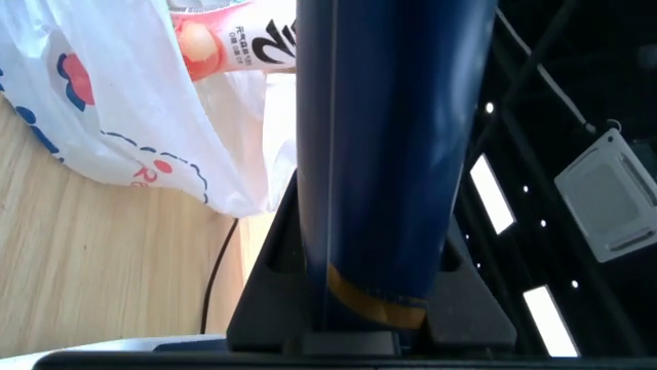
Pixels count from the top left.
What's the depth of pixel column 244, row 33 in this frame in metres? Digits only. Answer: 0.275
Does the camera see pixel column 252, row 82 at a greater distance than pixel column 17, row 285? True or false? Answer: true
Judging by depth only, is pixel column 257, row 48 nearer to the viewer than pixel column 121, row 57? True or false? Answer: false
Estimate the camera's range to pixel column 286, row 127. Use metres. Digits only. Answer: 0.263
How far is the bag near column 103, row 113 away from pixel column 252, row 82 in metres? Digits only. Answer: 0.163
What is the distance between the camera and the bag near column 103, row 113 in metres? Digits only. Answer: 0.173
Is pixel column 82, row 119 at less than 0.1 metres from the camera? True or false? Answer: false
